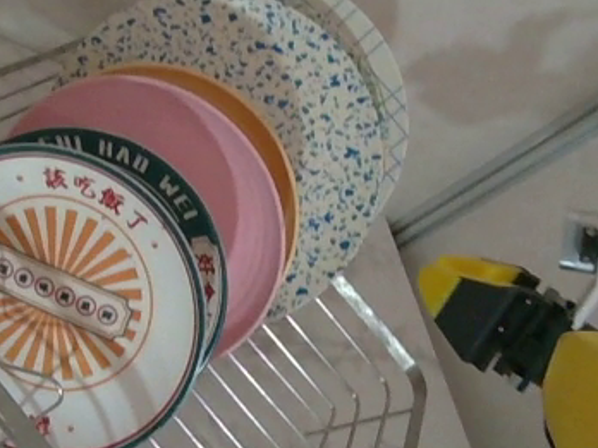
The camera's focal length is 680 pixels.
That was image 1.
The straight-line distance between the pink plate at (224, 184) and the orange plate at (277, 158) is 1.6 inches.
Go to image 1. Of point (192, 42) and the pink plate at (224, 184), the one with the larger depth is point (192, 42).
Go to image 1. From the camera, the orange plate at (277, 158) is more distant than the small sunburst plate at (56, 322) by 2.2 inches.
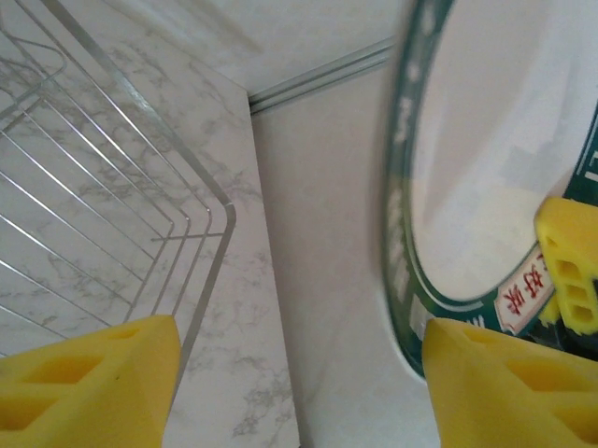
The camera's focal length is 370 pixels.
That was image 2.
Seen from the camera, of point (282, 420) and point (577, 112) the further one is point (282, 420).
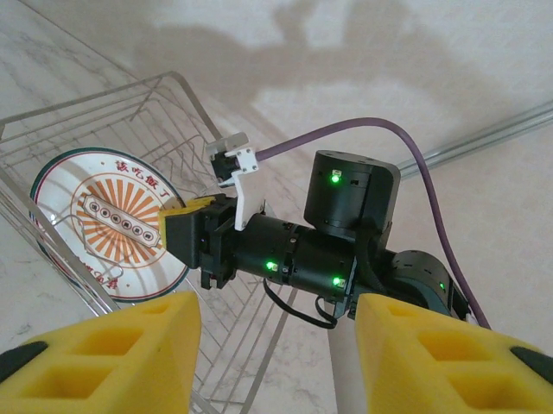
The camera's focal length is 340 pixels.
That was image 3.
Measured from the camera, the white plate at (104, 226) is 14.4 inches away.
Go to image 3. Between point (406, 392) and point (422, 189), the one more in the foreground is point (406, 392).
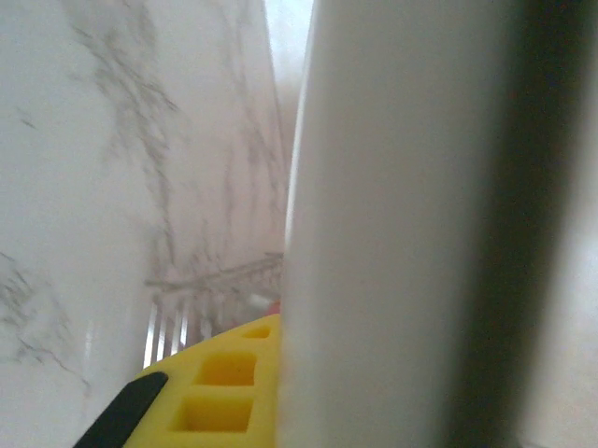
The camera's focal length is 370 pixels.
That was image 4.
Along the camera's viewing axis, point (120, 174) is 9.5 inches out.
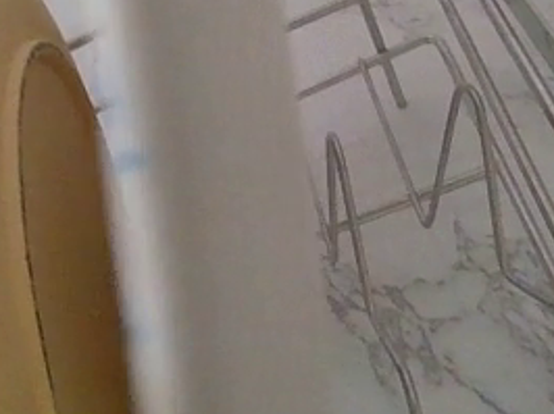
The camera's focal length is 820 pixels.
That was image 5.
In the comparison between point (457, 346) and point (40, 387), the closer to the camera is point (40, 387).
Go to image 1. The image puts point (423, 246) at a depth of 40.0 inches.
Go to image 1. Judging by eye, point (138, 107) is 15.1 inches from the camera.
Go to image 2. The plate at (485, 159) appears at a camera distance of 5.1 inches.
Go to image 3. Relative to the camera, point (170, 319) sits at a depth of 2.9 inches.
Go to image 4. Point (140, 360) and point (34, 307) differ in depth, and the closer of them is point (34, 307).
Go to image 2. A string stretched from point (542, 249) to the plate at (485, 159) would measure 2.6 inches.
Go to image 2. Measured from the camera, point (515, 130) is 5.4 inches away.
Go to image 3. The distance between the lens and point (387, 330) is 2.8 inches.
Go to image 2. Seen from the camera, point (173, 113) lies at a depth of 21.5 inches.
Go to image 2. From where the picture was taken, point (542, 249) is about 6.5 inches away.
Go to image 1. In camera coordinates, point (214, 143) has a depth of 15.6 inches.
